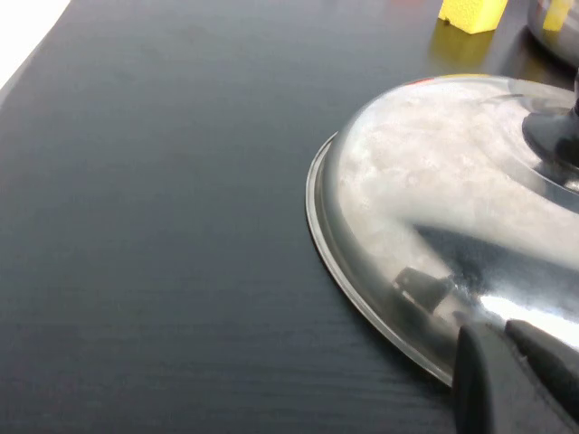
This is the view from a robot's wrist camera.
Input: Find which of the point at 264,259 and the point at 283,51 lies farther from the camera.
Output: The point at 283,51.
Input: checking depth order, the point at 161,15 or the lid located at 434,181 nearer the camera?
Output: The lid located at 434,181.
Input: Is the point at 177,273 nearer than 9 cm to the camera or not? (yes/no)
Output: No.
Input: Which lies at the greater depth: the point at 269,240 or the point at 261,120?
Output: The point at 261,120.
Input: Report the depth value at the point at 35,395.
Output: 15.1 cm.
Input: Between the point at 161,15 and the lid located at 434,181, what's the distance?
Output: 24.7 cm.
